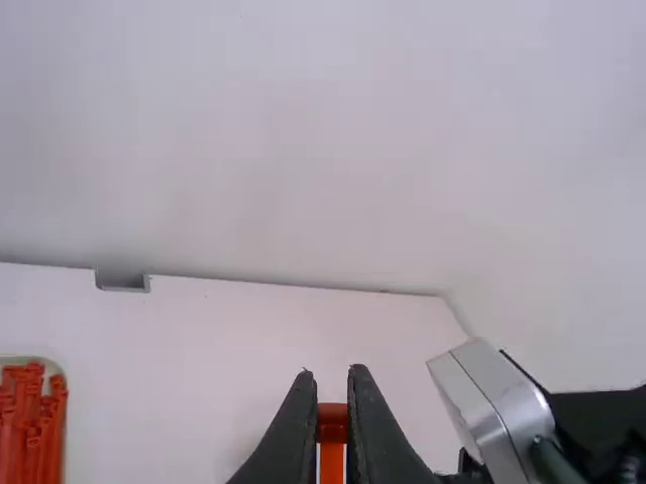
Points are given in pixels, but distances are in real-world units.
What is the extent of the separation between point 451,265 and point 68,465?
83.1 centimetres

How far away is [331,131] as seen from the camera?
1.668 ft

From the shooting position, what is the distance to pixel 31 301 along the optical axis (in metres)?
0.425

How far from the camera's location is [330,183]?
0.579 meters

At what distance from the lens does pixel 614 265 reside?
802 millimetres

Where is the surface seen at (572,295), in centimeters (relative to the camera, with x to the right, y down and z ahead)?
(52.5, 10.9, 85.1)

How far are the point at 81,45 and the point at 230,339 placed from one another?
382mm

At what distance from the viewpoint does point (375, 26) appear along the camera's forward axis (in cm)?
42.7

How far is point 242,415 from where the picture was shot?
0.488 metres

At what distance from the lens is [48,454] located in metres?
0.341

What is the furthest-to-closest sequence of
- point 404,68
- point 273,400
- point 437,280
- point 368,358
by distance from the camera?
1. point 437,280
2. point 368,358
3. point 273,400
4. point 404,68

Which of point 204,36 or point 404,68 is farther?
point 404,68

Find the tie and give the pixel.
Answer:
[330,444]

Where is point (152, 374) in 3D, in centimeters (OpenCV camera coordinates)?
(-20.7, 14.9, 45.4)

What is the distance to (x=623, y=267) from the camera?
2.593ft

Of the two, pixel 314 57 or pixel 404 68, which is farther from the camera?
pixel 404 68

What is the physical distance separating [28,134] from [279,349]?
0.404 m

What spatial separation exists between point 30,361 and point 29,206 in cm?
16.3
